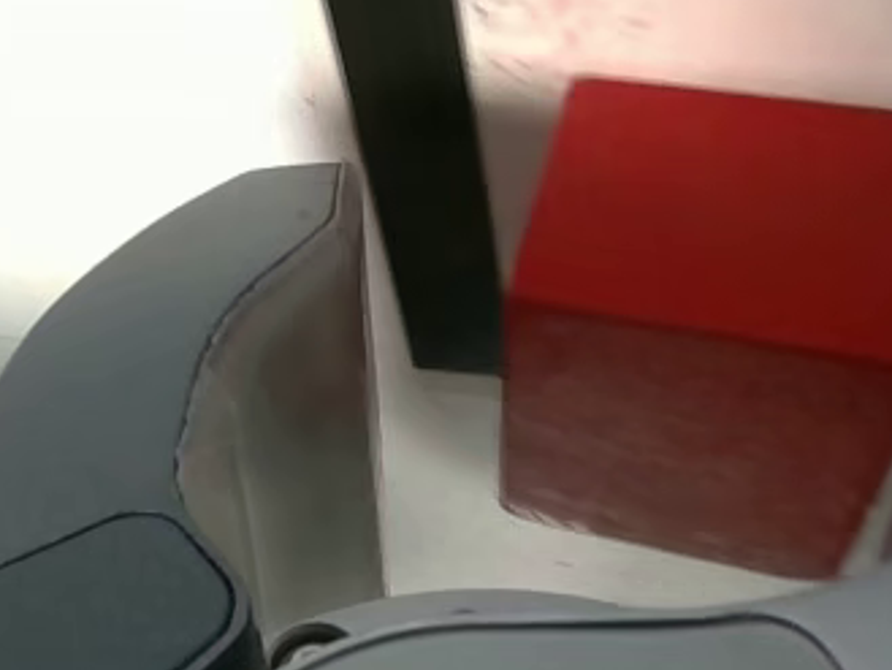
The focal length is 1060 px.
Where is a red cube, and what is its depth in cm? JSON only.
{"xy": [722, 340], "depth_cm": 10.1}
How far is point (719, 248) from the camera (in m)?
0.11
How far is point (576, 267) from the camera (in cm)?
10.9
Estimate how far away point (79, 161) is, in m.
0.17
